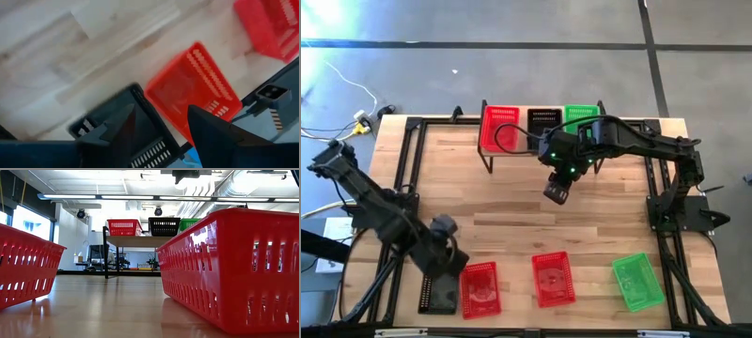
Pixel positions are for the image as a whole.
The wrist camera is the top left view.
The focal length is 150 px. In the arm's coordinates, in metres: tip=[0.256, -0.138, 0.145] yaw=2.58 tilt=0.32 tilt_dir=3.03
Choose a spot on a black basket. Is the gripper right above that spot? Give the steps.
Black basket: at (148, 128)
Spot straight below the gripper: (130, 77)
Offset right in the picture ≈ 0.028 m
Offset up in the picture ≈ -0.093 m
Picture right, in the arm's axes = (cos(yaw), sin(yaw)) = (cos(2.58), sin(2.58)) = (-0.846, 0.533)
Picture up, in the arm's axes = (-sin(yaw), cos(yaw)) = (-0.533, -0.846)
Move = offset right · picture right + offset up · picture up = 0.028 · (-0.846, 0.533) + (-0.093) · (-0.533, -0.846) = (0.026, 0.094) m
New position = tip + move = (0.256, -0.138) + (0.026, 0.094) = (0.282, -0.044) m
Length of the move = √(0.026² + 0.094²) = 0.098 m
Lined up (within 0.02 m)? 0.098 ≥ 0.02, so no
